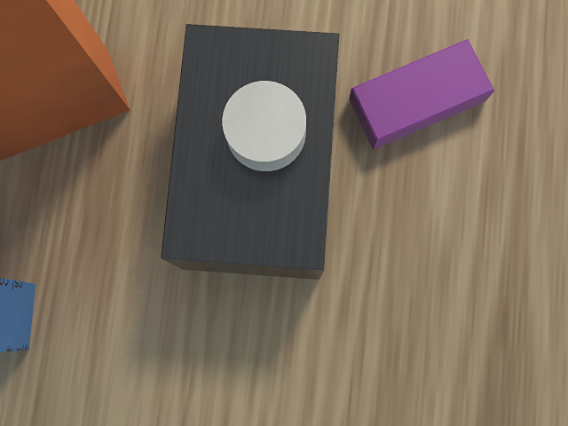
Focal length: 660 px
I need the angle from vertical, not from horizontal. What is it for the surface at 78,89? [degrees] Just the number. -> 0
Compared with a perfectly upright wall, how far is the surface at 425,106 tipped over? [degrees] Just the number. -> 90
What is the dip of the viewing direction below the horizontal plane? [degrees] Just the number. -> 80
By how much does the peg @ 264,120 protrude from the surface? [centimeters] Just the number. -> 1.7
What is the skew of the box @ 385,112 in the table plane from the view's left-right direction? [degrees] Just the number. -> 24
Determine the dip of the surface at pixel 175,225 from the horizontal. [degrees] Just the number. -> 0
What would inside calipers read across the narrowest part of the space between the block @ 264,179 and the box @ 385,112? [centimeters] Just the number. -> 0.9
